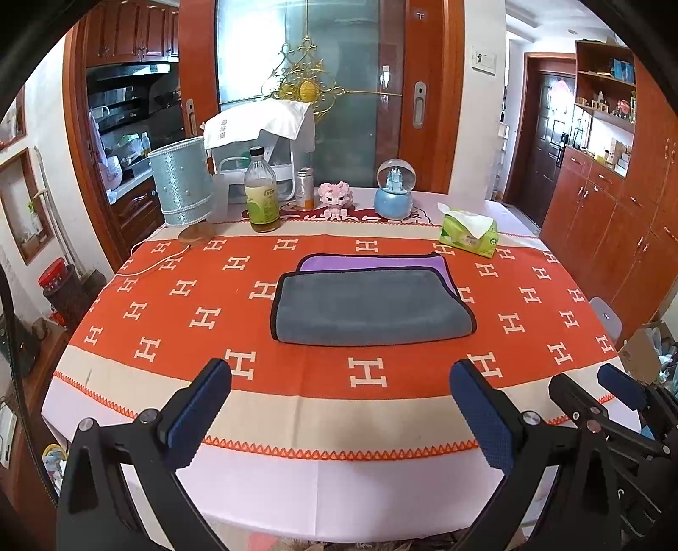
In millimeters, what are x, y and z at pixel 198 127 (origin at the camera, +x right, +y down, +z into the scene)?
(-484, -560, 692)

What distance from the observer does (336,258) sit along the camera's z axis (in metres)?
0.497

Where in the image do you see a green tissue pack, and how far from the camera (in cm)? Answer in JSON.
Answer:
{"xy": [468, 233], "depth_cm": 50.5}

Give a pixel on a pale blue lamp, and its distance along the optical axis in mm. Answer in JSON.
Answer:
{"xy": [182, 187], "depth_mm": 446}

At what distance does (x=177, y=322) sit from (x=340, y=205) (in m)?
0.465

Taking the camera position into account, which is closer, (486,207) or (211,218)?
(211,218)

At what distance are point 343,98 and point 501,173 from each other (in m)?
2.930

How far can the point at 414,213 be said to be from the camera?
68.0 cm

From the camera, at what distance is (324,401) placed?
293 mm

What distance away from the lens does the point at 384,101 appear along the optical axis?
2.184 feet

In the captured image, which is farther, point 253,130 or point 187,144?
point 253,130

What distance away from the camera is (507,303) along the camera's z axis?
0.416 metres

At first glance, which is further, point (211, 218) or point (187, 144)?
point (211, 218)

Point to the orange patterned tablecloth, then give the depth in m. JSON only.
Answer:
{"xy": [170, 297], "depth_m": 0.424}

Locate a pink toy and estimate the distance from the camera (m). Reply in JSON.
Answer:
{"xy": [335, 199], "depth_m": 0.626}

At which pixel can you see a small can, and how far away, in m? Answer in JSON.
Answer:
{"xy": [304, 189], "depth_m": 0.641}

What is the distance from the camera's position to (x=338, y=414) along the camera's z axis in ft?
0.921

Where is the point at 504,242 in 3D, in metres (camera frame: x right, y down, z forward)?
(0.444, -0.120, 0.582)

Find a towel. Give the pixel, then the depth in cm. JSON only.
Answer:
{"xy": [368, 307], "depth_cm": 39.6}

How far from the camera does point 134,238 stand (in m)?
1.226

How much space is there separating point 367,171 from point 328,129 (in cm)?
20.7

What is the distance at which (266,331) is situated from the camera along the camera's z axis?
0.373 meters

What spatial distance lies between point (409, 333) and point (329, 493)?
23.4 cm
